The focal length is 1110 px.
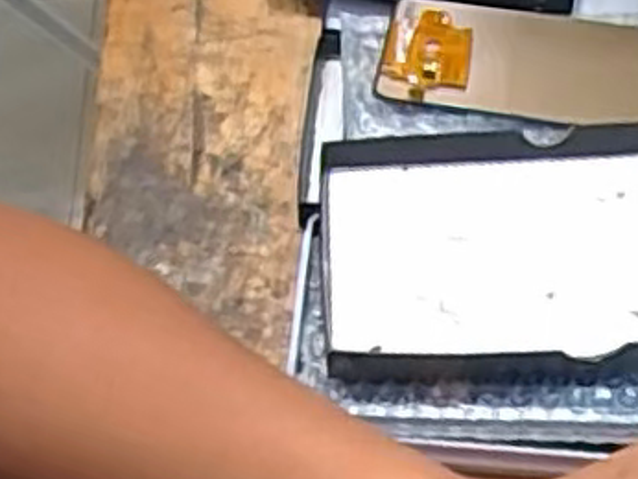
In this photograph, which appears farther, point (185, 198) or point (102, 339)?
point (185, 198)

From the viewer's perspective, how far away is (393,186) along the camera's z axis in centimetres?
44.7

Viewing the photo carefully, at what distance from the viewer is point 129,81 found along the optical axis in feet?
1.66

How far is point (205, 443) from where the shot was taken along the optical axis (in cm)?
31.9

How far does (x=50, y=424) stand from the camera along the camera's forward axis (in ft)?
1.10

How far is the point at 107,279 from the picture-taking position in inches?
14.24

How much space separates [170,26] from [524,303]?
224 millimetres

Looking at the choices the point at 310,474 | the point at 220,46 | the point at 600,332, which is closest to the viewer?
the point at 310,474

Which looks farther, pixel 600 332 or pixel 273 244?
pixel 273 244

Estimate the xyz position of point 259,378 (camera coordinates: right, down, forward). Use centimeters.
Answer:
(-1.8, 4.1, 33.2)

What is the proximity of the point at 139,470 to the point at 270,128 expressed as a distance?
203 mm

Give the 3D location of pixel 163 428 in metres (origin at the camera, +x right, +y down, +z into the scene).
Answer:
(-0.045, 0.055, 0.325)

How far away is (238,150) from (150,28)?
0.09 metres

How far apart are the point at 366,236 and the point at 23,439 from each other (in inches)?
6.13

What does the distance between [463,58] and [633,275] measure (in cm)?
12.8

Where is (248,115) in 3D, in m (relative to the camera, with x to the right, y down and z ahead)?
(-0.032, -0.056, 0.495)

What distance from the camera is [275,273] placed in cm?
44.5

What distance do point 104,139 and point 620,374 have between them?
0.780 feet

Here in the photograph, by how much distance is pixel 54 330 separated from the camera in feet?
1.12

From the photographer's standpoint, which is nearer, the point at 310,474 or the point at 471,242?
the point at 310,474

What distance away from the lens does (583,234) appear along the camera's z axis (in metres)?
0.43

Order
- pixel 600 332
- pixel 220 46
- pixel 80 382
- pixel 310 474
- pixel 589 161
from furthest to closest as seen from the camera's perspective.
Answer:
1. pixel 220 46
2. pixel 589 161
3. pixel 600 332
4. pixel 80 382
5. pixel 310 474

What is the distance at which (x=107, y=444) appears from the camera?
330mm
